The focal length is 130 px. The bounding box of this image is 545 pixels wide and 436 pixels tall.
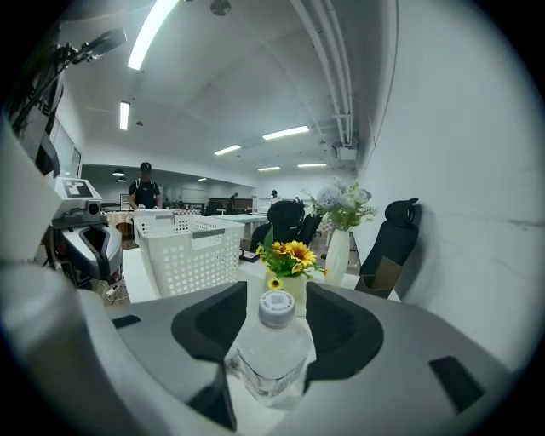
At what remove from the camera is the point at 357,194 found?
30.9 centimetres

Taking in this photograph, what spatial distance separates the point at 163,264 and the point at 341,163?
6500 mm

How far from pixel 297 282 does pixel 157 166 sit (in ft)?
18.696

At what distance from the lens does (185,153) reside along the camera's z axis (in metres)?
4.370

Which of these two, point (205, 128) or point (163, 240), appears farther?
point (205, 128)

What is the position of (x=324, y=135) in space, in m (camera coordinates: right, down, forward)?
(1.645, -2.734, 3.587)

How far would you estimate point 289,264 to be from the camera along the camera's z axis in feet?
1.107

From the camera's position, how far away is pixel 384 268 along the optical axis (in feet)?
0.947

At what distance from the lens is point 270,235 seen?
380 mm

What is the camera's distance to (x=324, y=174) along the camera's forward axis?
5.708 meters

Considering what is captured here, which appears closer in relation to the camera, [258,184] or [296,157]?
[296,157]

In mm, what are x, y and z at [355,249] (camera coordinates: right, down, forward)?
(2391, 873, 3378)

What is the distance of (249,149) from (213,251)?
19.662 ft

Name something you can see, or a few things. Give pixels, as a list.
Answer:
- clear water bottle [271, 346]

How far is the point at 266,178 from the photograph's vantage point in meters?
6.591

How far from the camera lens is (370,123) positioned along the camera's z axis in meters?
1.639

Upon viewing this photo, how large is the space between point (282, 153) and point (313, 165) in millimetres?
1540

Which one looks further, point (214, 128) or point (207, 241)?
point (214, 128)
